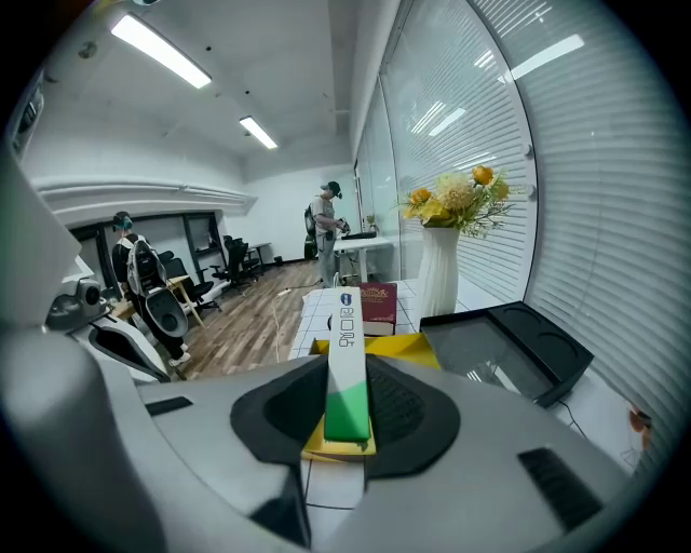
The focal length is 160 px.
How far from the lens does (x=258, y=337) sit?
1.580m

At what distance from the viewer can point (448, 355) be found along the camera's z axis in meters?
0.211

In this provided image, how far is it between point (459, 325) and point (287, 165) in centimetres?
472.6

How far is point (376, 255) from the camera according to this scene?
2553 millimetres

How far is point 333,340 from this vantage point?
10.7cm

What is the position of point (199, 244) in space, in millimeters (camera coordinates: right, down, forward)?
(-3236, -687, 2816)

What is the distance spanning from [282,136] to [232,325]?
418.4cm

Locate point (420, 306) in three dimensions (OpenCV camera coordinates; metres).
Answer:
(0.155, 0.064, 0.330)

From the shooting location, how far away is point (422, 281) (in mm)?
319

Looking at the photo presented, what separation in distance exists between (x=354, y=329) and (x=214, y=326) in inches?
100.26

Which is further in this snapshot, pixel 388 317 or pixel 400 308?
pixel 400 308

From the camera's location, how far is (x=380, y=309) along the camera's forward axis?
39.4cm

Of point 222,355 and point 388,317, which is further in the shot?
point 222,355

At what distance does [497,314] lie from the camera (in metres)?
0.248

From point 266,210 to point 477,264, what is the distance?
4.582 m

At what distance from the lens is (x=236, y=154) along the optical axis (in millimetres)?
3168

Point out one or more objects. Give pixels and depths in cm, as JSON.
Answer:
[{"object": "yellow box", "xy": [408, 345], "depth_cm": 29.5}]

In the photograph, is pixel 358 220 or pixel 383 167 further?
pixel 358 220
